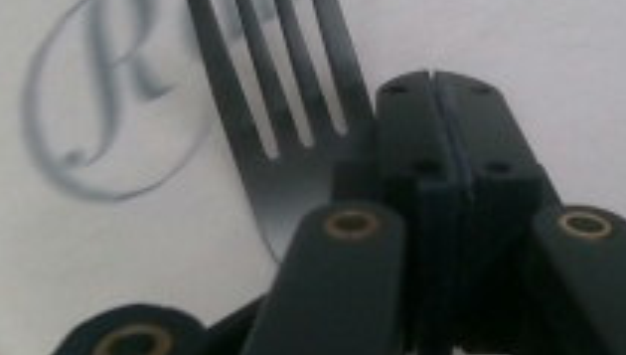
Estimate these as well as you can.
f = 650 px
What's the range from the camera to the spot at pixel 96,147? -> 10.6 centimeters
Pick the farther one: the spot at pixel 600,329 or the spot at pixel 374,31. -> the spot at pixel 374,31
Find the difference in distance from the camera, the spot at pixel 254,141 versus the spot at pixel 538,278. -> 3.1 centimeters
